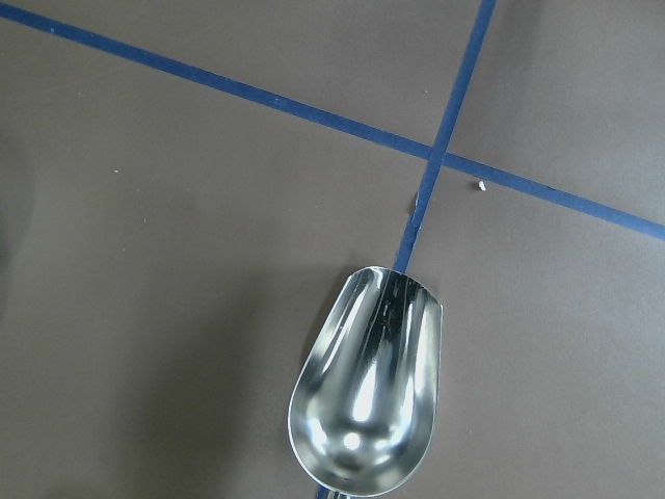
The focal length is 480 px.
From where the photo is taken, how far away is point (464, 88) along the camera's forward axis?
13.83 inches

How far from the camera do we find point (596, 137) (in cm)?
35.7

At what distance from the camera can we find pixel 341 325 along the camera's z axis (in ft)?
1.103

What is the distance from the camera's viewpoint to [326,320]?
0.339 m

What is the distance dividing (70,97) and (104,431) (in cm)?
23.9

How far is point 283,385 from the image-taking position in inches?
13.78

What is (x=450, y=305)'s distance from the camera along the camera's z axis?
35.6 cm

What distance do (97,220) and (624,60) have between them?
1.323 feet

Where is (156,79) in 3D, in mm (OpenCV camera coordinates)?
(-126, -119, 340)

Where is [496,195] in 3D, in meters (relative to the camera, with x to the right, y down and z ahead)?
(0.120, -0.038, 0.354)

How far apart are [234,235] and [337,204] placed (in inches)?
3.05

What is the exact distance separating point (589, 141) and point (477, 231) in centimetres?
10.7

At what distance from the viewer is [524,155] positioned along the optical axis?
354 mm

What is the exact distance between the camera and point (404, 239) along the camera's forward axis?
352 millimetres

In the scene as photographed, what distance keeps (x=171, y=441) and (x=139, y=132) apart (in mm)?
222

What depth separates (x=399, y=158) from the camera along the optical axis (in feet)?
1.148

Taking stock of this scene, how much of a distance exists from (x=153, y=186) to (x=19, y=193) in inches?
3.67

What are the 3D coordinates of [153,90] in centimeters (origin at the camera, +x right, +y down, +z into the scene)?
(-12.8, -11.1, 34.0)
